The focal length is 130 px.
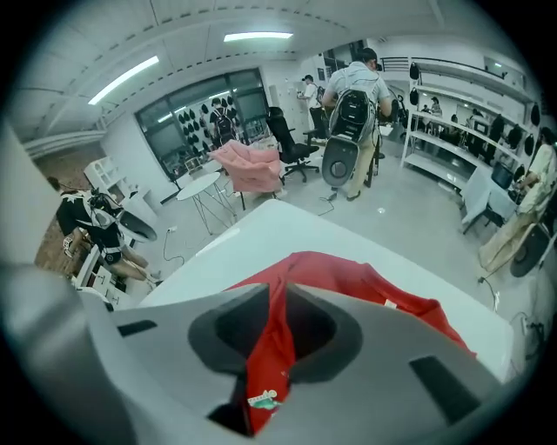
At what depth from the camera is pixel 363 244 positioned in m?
0.243

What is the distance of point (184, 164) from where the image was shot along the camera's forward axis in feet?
10.285

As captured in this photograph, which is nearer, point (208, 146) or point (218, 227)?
point (218, 227)

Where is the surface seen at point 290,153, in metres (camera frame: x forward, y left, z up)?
(1.720, -0.182, 0.945)

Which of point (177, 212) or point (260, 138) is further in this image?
point (260, 138)

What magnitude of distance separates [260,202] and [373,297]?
1.778 meters

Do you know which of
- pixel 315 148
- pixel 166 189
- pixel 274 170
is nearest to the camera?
pixel 274 170

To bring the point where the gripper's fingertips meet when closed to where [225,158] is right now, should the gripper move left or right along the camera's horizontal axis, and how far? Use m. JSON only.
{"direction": "left", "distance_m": 0.617}

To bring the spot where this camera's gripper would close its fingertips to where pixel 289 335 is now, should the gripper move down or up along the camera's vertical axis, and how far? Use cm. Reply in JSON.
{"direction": "down", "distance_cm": 9.8}

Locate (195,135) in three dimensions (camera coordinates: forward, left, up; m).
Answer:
(2.897, 2.251, 2.360)

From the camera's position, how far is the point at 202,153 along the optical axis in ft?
10.649

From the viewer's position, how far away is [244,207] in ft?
5.924

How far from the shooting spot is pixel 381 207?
128.2 cm

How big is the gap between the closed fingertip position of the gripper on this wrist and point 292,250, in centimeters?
17.7

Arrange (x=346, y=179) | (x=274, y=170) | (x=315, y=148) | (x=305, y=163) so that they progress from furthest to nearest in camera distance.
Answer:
1. (x=305, y=163)
2. (x=315, y=148)
3. (x=274, y=170)
4. (x=346, y=179)

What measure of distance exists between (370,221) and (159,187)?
4.639 m

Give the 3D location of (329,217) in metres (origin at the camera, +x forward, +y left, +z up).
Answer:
(1.363, -0.563, 0.032)

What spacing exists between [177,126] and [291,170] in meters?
3.364

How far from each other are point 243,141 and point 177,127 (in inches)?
76.06

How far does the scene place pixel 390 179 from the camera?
1.584 m

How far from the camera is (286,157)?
177.9cm

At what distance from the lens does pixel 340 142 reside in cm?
97.2

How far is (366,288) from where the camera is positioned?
0.557 ft

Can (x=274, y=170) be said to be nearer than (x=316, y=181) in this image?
Yes

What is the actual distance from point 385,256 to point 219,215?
1.982m

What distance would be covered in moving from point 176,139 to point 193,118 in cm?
73.3

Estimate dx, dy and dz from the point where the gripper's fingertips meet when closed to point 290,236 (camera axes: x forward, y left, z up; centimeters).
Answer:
(20.0, -3.8, 1.5)
